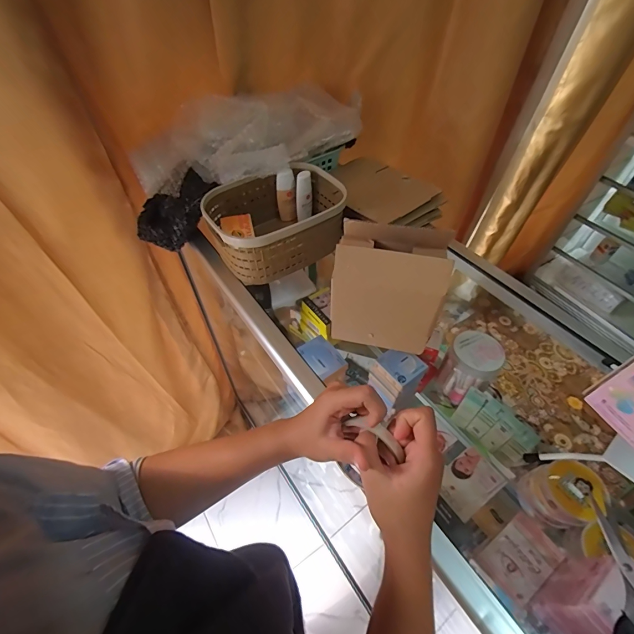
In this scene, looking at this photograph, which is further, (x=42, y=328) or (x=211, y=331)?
(x=211, y=331)

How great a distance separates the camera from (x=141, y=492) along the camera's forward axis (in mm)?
379

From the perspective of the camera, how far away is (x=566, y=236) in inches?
71.89

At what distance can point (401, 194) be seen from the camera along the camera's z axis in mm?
615

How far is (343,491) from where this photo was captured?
129.6cm

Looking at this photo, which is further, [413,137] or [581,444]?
[581,444]

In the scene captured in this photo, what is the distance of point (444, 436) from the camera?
60.7 cm

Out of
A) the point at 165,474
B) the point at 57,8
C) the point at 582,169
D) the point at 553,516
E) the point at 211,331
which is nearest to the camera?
the point at 165,474

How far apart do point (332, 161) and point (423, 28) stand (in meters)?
0.311

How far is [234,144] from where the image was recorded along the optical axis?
1.850ft

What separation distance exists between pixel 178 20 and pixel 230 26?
0.287ft

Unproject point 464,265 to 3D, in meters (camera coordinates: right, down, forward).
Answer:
(0.250, -0.088, 0.595)

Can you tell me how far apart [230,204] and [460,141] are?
1.863ft

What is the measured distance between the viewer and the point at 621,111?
3.890 ft

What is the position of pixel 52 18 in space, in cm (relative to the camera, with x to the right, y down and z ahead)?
(-33.8, -38.1, 44.6)

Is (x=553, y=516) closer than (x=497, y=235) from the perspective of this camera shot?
Yes

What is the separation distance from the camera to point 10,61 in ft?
1.528

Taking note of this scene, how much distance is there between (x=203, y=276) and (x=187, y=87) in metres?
0.426

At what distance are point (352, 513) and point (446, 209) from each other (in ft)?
3.500

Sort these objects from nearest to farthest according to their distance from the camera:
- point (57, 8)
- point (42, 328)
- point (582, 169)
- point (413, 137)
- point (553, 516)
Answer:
point (57, 8) < point (553, 516) < point (42, 328) < point (413, 137) < point (582, 169)

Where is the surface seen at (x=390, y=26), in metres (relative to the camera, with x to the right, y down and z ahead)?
(0.141, -0.558, 0.671)

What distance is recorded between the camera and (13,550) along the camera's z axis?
0.198m

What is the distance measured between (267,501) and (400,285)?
1.166 m
